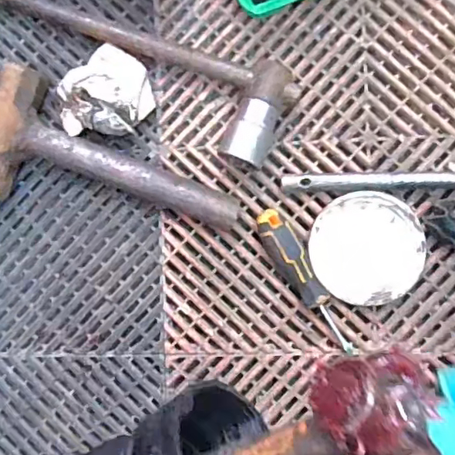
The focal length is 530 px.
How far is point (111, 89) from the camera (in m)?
0.458
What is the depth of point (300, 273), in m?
0.473
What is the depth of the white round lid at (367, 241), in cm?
49.2
